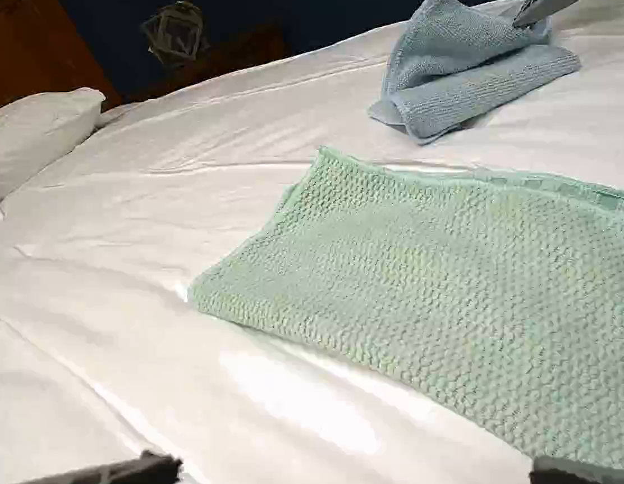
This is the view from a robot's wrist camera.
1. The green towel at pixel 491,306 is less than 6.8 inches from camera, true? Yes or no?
no
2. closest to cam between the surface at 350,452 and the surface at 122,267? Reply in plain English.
That's the surface at 350,452.
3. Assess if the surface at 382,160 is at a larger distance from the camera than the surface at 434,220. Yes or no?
yes
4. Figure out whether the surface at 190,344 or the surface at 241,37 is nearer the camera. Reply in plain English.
The surface at 190,344.
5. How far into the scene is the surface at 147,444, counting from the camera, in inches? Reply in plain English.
Its depth is about 9.5 inches.
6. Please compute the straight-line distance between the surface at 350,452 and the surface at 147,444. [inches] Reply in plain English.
Close to 4.0 inches.
